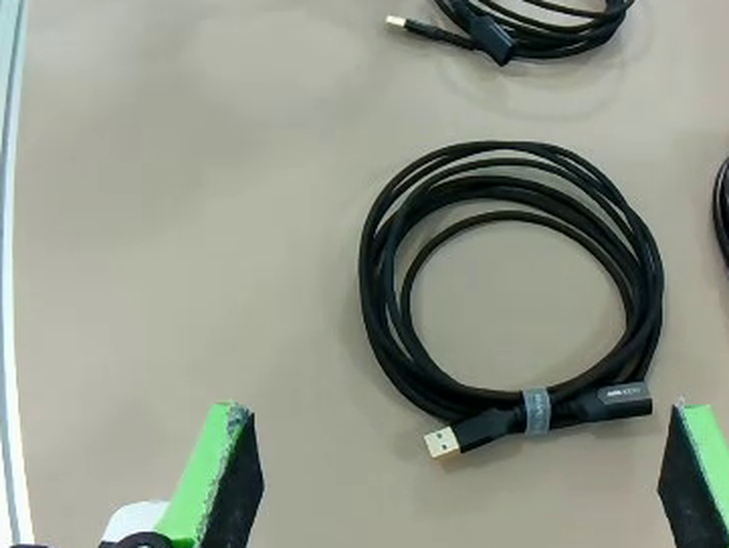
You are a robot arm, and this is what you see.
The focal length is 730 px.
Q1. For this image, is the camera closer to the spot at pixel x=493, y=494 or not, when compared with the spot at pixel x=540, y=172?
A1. Yes.

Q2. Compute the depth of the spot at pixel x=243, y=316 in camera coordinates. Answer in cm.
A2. 35.1

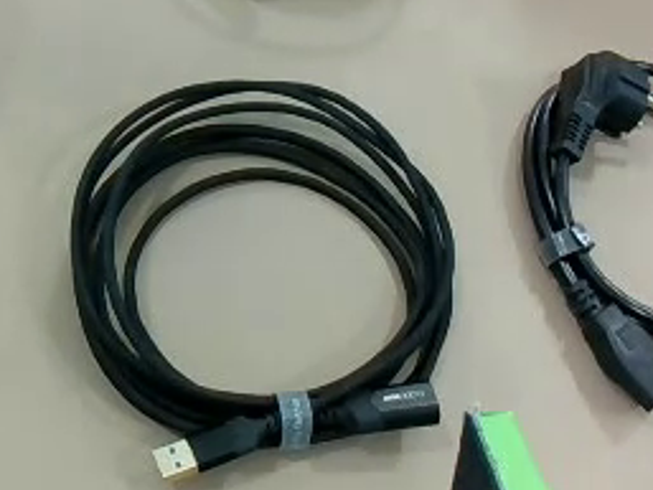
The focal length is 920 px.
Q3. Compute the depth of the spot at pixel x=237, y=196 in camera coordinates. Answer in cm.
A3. 37.7

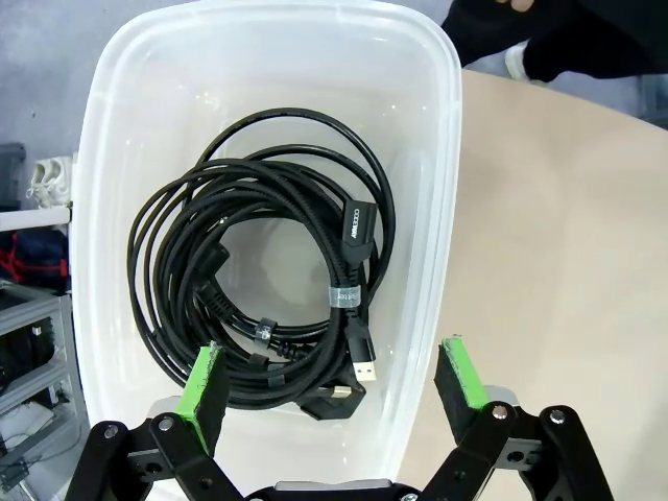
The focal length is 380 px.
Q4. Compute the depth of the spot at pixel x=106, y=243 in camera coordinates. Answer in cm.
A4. 21.5

